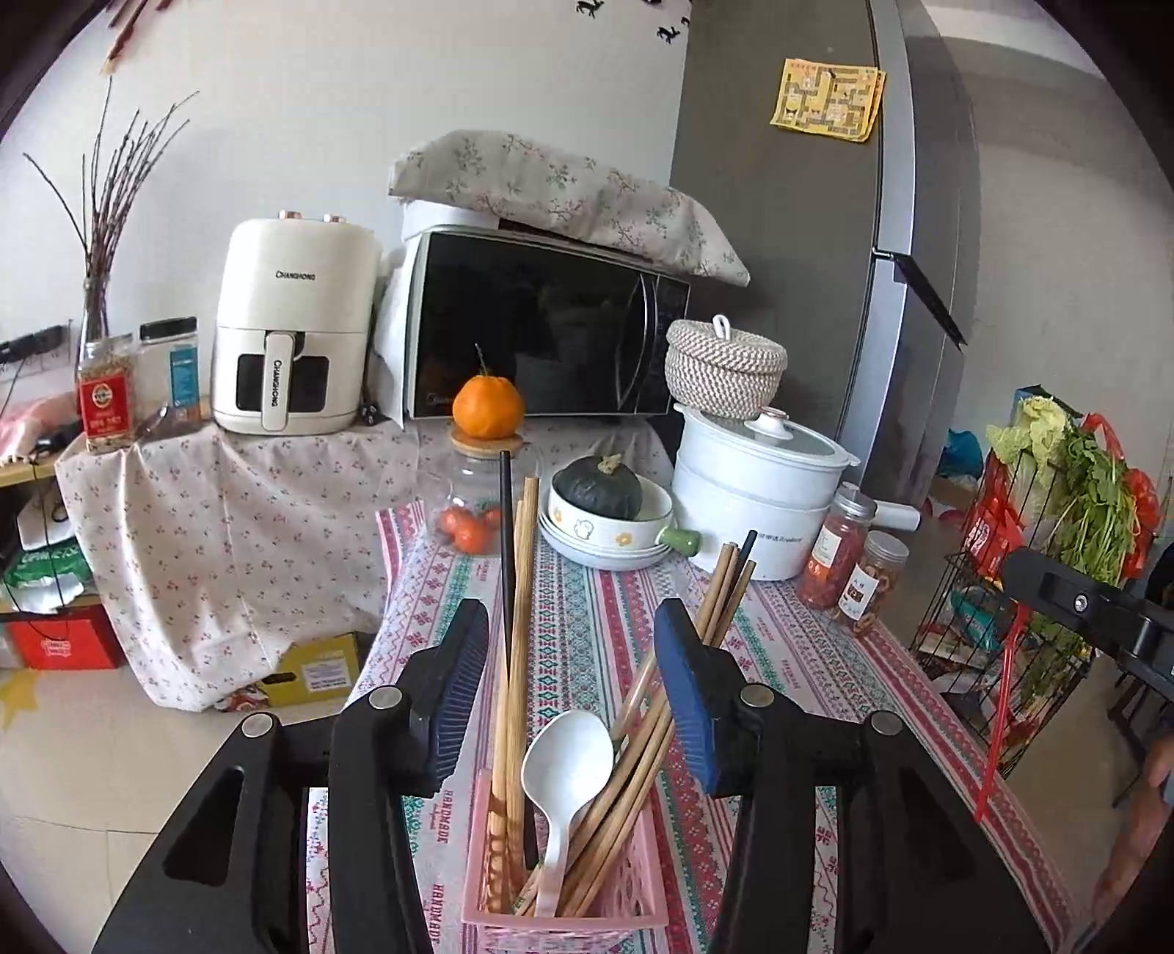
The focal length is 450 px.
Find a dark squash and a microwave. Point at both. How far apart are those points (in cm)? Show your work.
Dark squash: at (601, 485), depth ≈ 50.9 cm
Microwave: at (564, 319), depth ≈ 61.8 cm
Difference in the image plane ≈ 24.7 cm
Depth difference = 61.8 − 50.9 = 10.9 cm
Total distance = √(difference in the image plane² + depth difference²) = √(24.7² + 10.9²) = 27.0 cm
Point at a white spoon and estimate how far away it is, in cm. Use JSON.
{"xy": [569, 756], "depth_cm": 15.6}
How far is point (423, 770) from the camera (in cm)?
6.2
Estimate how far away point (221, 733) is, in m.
0.461
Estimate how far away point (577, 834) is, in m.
0.156
